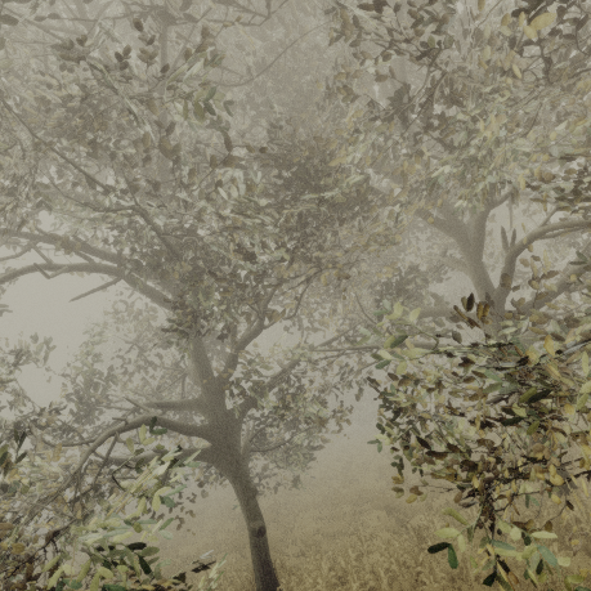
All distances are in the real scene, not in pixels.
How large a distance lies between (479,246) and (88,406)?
10082 millimetres

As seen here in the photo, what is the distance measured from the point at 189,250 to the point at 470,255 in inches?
205

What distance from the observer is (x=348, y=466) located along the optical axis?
18.6 meters

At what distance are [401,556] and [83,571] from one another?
5.55 metres

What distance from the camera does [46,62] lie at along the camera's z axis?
772 cm

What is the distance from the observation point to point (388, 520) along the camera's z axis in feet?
28.9

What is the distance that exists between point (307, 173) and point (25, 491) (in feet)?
19.6

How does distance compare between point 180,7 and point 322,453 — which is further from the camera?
point 322,453

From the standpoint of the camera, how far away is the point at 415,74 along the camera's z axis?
380 inches

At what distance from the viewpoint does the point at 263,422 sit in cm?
1046

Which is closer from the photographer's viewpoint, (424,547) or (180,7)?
(180,7)

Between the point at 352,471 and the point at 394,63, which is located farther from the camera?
the point at 352,471

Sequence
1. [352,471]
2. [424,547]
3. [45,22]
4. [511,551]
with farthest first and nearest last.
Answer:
[352,471], [45,22], [424,547], [511,551]

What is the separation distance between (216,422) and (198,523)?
37.1 ft

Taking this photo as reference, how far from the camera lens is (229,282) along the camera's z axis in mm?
7521

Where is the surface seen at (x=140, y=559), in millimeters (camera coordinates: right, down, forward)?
(-1367, 2338, 3336)

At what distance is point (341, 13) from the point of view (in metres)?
4.47

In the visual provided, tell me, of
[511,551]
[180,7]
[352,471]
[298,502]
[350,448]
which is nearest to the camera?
[511,551]

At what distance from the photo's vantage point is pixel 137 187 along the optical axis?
5.92 m

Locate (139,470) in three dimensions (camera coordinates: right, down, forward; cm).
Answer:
(-170, 192, 422)

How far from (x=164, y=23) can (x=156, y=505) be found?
6.46 m

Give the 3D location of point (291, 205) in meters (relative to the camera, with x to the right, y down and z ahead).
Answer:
(-0.08, -1.34, 6.51)

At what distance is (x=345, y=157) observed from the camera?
17.5 feet
